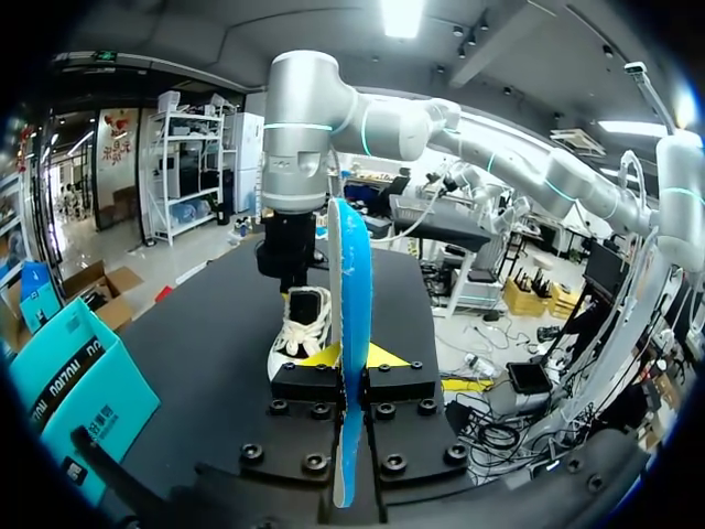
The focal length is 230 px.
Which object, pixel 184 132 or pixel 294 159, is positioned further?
pixel 184 132

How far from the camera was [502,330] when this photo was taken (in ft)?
5.43

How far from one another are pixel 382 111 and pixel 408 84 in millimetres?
4644

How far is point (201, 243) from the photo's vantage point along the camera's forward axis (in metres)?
2.58

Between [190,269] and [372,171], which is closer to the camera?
[190,269]

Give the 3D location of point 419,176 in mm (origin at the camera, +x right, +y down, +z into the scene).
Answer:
(1319, -1672, 4453)

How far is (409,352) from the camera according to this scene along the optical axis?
1.430ft

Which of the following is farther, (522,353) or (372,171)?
(372,171)

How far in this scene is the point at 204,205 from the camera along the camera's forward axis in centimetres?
299.9

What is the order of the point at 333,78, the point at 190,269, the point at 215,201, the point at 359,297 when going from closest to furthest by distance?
the point at 359,297
the point at 333,78
the point at 190,269
the point at 215,201

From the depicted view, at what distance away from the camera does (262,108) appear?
12.801 ft

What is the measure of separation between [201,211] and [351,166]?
3.13m

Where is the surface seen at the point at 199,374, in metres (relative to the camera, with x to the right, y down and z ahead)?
(-0.272, 0.204, 0.305)

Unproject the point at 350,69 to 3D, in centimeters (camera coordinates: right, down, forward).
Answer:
(-7.8, -374.1, 351.2)

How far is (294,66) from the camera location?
0.21 meters

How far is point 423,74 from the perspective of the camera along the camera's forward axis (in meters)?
3.36

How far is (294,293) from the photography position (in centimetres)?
38.8

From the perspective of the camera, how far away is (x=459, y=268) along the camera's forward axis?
208.1 cm

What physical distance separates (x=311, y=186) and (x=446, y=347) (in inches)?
61.13

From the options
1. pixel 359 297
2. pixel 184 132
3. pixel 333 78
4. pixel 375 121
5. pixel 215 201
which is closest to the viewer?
pixel 359 297

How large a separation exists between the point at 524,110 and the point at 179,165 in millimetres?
6262

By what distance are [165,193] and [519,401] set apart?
12.175 feet

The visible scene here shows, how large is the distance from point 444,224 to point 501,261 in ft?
3.40
